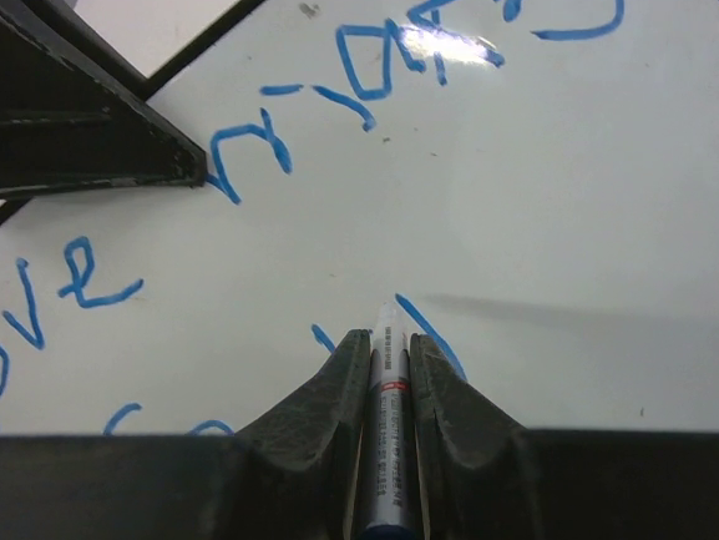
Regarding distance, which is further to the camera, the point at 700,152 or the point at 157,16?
the point at 157,16

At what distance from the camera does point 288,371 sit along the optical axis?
22.8cm

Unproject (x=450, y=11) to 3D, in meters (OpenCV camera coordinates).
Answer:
(0.032, -0.090, 0.188)

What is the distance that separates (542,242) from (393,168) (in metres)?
0.07

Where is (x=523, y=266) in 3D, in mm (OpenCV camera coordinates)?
(65, -1, 209)

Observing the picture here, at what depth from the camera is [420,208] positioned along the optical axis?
20.7 cm

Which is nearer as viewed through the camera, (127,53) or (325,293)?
(325,293)

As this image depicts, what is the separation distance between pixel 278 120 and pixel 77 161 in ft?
0.23

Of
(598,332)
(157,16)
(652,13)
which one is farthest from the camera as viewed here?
(157,16)

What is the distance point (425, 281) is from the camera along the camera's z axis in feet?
0.70

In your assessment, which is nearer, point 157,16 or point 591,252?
point 591,252

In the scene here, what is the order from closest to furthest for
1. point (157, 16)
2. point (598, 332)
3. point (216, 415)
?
point (598, 332), point (216, 415), point (157, 16)

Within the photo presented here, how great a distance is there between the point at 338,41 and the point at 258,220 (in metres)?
0.07

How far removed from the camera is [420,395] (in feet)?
0.32

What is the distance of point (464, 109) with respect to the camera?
19.6cm

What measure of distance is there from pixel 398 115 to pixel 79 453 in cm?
18.1

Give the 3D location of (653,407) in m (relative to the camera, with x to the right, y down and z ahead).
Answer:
(0.126, 0.059, 0.220)

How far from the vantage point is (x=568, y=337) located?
0.706 feet

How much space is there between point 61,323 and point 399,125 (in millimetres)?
159

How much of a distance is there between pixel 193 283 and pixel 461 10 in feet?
0.47

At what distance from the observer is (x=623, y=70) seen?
0.19 metres

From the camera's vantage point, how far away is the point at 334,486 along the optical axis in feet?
0.21

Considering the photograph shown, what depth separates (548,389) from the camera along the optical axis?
0.727ft
